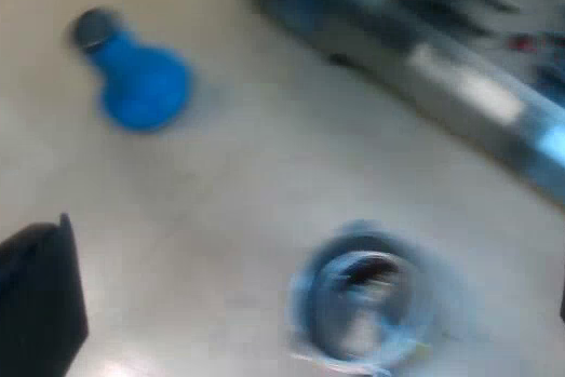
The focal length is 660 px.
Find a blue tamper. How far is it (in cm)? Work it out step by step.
Position in the image: (134, 80)
Opposite edges: (72, 38), (180, 113)
Size in the image = √((180 - 72)² + (113 - 38)²) = 131 px
Actual size ≈ 7.1 cm
Depth = focal length × actual size / size in the image = 660 × 7.1 / 131 = 35.8 cm
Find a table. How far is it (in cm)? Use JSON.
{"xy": [237, 183], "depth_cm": 34.8}
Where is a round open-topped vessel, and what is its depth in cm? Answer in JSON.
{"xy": [361, 307], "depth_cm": 29.8}
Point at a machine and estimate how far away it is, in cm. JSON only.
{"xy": [474, 91], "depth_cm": 29.4}
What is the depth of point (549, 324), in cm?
29.8
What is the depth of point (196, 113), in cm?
36.9
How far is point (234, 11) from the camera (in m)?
0.393
